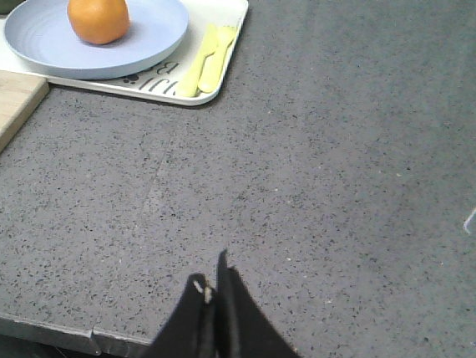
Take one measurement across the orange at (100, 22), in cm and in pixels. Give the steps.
True size ≈ 6.9 cm
Endpoints: (70, 22), (129, 22)
Apparent size = 129 - 70 = 59 px
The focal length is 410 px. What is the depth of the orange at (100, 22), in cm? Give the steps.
Distance from the camera = focal length · true size / apparent size = 410 · 6.9 / 59 = 47.9 cm
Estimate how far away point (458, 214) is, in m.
0.365
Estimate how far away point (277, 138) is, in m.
0.426
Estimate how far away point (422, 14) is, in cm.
60.4
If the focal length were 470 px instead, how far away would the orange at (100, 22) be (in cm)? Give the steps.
Distance from the camera = focal length · true size / apparent size = 470 · 6.9 / 59 = 55.0 cm
